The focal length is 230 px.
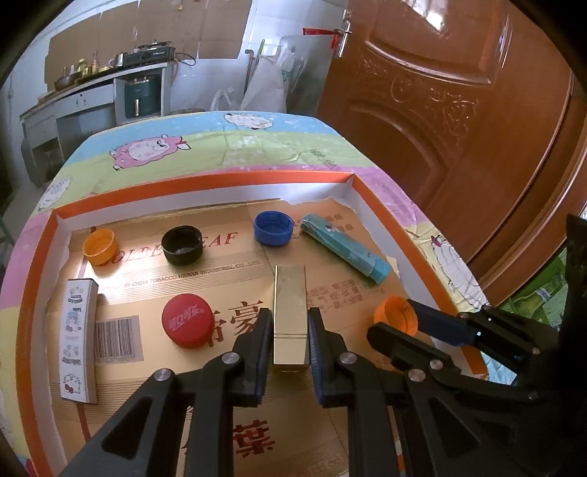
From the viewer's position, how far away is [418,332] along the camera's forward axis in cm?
14.7

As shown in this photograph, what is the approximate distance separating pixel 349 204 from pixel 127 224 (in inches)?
8.32

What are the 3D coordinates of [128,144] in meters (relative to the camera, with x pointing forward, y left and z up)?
(0.252, 0.257, 0.177)

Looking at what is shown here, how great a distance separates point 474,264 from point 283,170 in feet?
1.78

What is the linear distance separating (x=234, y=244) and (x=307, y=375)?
104mm

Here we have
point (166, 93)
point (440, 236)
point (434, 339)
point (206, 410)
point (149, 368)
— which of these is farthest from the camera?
point (166, 93)

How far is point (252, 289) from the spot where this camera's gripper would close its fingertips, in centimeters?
2.9

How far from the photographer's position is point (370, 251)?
0.17 meters

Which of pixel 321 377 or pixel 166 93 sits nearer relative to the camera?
pixel 321 377

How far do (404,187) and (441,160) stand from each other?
15.0 centimetres

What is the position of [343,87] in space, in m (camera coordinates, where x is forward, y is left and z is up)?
(0.653, -0.197, 0.636)

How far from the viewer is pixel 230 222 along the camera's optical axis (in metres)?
0.18

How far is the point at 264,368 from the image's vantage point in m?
0.08

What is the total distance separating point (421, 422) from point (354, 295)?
0.367 feet

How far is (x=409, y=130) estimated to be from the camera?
1.598 ft

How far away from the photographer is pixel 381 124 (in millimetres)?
568

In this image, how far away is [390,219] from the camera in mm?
185

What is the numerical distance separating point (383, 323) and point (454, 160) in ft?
1.67

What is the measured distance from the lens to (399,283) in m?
0.17

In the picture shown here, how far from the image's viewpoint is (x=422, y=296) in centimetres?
15.9

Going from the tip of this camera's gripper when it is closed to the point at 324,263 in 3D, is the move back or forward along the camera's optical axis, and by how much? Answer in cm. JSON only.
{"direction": "forward", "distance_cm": 3.6}

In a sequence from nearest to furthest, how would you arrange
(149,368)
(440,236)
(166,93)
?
1. (149,368)
2. (440,236)
3. (166,93)

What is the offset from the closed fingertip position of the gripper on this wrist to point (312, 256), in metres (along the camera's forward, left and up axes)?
(0.039, -0.016, 0.035)

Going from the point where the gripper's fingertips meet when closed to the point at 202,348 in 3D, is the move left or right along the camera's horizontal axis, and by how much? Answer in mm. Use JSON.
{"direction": "left", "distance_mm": 49}

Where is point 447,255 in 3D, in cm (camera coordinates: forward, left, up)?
(22.7, -19.1, 0.1)

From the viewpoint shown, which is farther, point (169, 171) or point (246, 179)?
point (169, 171)

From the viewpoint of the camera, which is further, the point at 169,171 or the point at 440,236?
the point at 440,236
